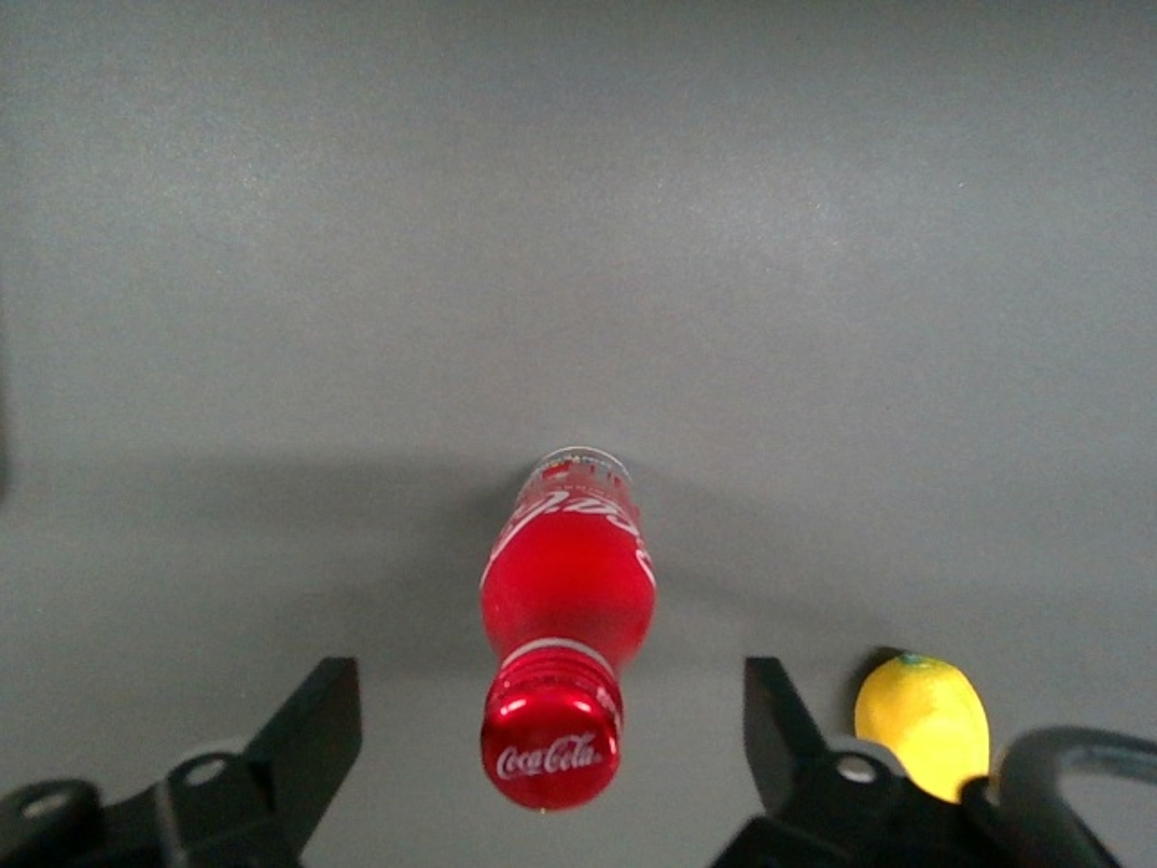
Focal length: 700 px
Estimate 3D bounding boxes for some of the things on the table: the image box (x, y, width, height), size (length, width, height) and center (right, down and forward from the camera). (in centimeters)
- red coca-cola bottle: [481, 447, 173, 363]; [3.8, 3.7, 18.5]; [-0.3, 3.2, 21.5] cm

